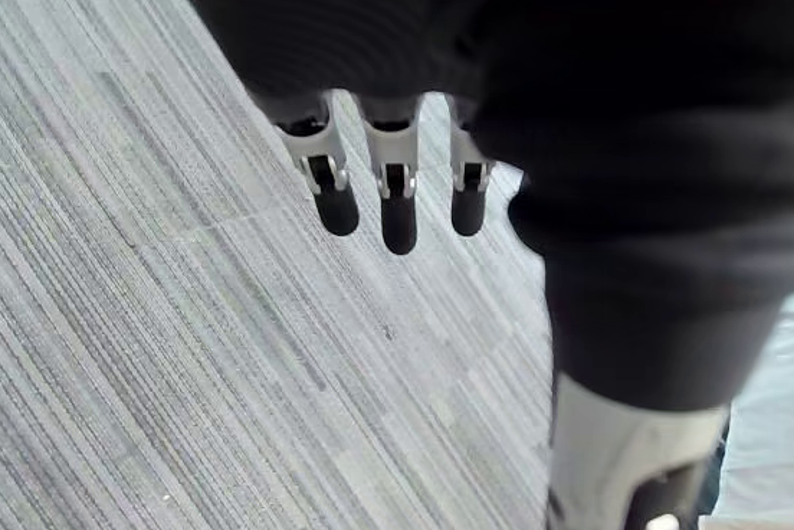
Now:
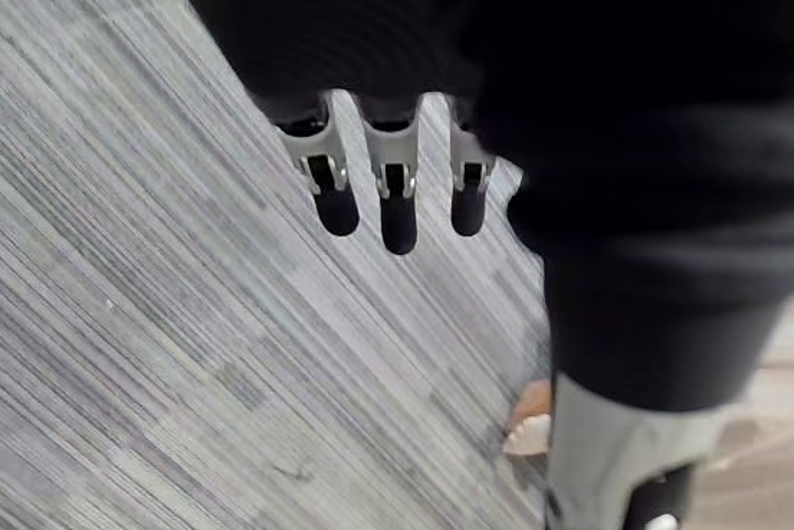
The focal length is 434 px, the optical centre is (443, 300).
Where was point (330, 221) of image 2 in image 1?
on the gripper
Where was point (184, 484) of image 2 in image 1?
out of view
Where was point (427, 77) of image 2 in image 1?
on the gripper
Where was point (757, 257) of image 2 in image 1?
on the gripper
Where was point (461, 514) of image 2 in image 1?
out of view
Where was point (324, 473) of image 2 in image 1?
out of view
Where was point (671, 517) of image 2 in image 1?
on the gripper
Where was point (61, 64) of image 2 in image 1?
[85, 356]
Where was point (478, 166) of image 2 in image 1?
on the gripper
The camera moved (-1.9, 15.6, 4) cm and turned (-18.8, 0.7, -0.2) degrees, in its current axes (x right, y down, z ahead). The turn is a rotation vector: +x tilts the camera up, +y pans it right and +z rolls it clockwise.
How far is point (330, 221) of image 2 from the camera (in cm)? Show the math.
Same point in image 1: it moves with the camera, so can't triangulate
Estimated depth ≈ 16.5 cm
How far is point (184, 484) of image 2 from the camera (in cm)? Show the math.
Same point in image 1: out of view, so can't triangulate
Estimated depth ≈ 51.5 cm
